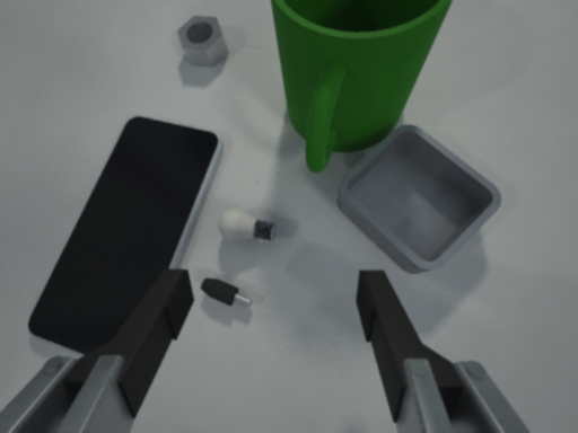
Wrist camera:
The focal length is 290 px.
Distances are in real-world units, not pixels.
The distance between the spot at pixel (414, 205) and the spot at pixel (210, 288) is 5.3 in.
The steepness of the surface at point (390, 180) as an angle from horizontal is 0 deg.
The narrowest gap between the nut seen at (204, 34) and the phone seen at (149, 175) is 2.2 in.
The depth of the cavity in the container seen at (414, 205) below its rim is 0.8 in.
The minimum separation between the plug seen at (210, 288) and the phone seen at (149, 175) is 0.9 in.
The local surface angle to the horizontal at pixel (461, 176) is 89 deg.
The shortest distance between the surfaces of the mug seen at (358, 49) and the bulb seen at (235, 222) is 1.5 in.
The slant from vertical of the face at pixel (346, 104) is 0 deg.
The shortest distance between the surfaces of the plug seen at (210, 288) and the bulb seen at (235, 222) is 0.9 in.
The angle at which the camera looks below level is 73 deg.
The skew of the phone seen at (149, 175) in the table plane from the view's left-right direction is 74 deg.
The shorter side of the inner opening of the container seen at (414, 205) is 2.2 in.
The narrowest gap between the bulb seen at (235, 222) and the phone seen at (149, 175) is 0.8 in.
